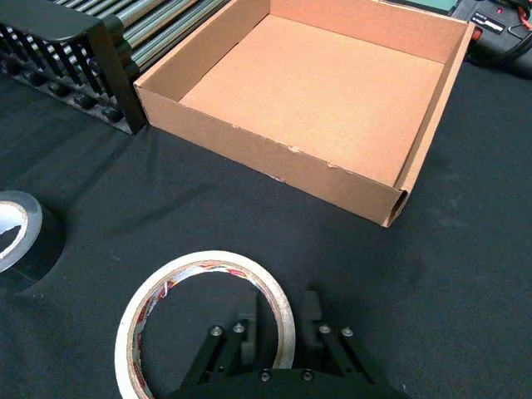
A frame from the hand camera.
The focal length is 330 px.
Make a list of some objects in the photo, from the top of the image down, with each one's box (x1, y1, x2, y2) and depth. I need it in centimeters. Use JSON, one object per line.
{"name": "cardboard box", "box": [135, 0, 474, 226], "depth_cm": 27.4}
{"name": "black electronic device", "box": [450, 0, 532, 79], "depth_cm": 27.8}
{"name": "gray tape roll", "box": [0, 191, 64, 292], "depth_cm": 18.4}

